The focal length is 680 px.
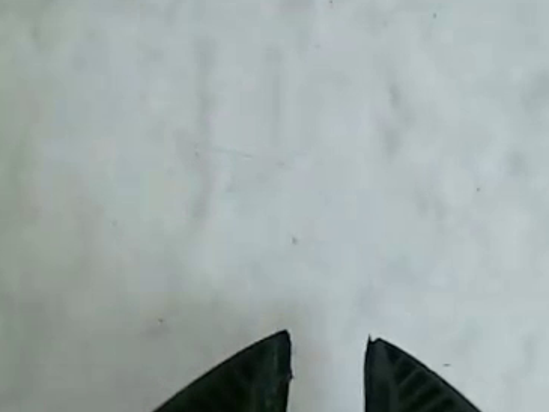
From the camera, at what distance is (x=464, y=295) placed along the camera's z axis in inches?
6.22

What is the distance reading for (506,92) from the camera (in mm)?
175

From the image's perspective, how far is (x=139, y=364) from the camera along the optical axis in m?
0.157

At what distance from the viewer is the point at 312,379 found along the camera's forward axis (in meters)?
0.153

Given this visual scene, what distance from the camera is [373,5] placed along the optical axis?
18.4 centimetres

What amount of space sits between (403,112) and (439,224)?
3.1cm

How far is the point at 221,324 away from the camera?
15.9cm

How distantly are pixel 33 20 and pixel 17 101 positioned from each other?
0.022m

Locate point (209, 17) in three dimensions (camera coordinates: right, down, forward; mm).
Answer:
(-16, -49, 184)

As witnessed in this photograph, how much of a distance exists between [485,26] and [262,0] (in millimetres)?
59

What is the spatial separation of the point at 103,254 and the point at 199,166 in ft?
0.103

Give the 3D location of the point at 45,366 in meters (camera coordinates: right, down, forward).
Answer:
(-0.051, 0.036, 0.158)

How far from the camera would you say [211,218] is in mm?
167

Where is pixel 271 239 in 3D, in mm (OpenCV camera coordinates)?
(-1, 8, 165)

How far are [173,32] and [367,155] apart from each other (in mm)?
59

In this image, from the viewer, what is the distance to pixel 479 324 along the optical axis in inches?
6.12

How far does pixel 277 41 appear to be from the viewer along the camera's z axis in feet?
0.596

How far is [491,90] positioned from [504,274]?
1.94 inches
